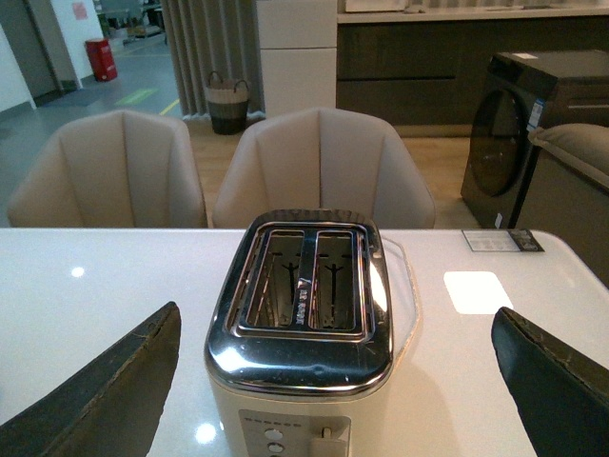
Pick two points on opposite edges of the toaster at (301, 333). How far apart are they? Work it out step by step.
Physical span ≈ 15.0 cm
Edges: (207, 333), (392, 333)
Apparent span = 392 - 207 = 185 px
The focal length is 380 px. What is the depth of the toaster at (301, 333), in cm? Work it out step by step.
Depth = focal length * physical span / apparent span = 380 * 15.0 / 185 = 30.8 cm
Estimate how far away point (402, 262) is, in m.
0.686
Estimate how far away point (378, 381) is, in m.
0.272
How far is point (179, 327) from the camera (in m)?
0.101
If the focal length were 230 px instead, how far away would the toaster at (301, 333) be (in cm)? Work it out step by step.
Depth = focal length * physical span / apparent span = 230 * 15.0 / 185 = 18.6 cm
